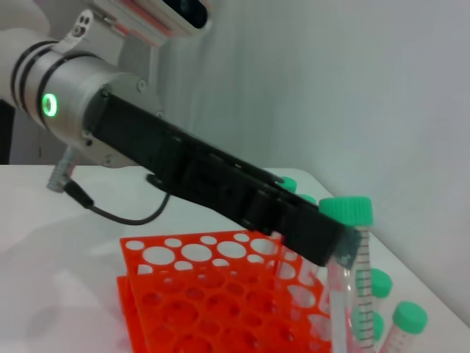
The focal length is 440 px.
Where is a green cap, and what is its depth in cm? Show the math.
Position in the image: (410, 316)
Edge pixels: (404, 330), (416, 304)
Span in the image = √((416 - 404)² + (330 - 304)²) = 29 px
Real span ≈ 1.9 cm
Distance from the camera = focal length × real span / span in the image = 440 × 1.9 / 29 = 28.8 cm
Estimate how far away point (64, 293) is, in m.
0.397
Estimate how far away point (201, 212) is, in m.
0.561
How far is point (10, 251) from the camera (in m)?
0.430
